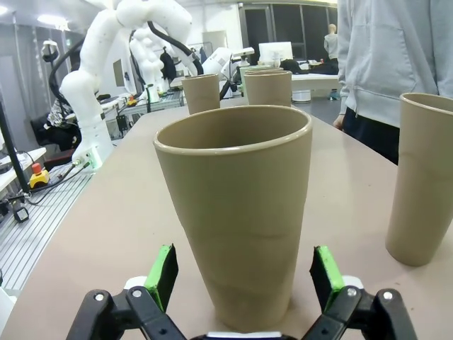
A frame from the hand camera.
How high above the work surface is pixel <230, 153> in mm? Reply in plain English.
Its height is 159 millimeters.
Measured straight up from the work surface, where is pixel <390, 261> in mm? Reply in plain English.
Its height is 0 millimeters.
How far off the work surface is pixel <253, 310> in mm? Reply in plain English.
It's 35 millimeters up.
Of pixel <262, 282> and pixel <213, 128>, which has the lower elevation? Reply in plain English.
It's pixel <262, 282>.
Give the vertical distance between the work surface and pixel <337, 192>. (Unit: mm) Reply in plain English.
Its height is 0 millimeters.
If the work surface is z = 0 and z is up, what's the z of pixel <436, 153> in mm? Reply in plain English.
It's 125 millimeters up.
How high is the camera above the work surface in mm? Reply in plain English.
The camera is at 197 millimeters.
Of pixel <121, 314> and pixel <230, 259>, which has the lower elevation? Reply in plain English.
It's pixel <230, 259>.
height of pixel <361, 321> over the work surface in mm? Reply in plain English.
Its height is 103 millimeters.
